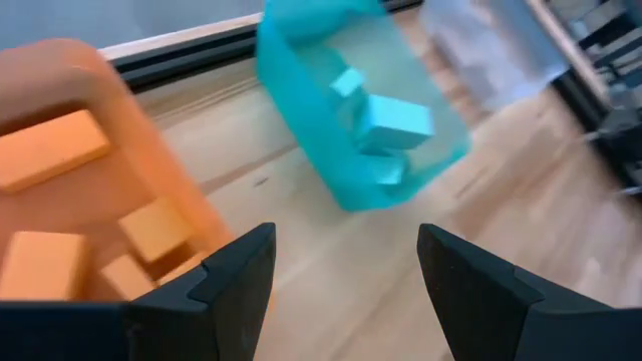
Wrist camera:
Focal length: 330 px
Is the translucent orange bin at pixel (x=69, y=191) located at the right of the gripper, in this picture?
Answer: No
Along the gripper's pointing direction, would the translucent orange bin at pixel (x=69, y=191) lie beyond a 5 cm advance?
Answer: Yes
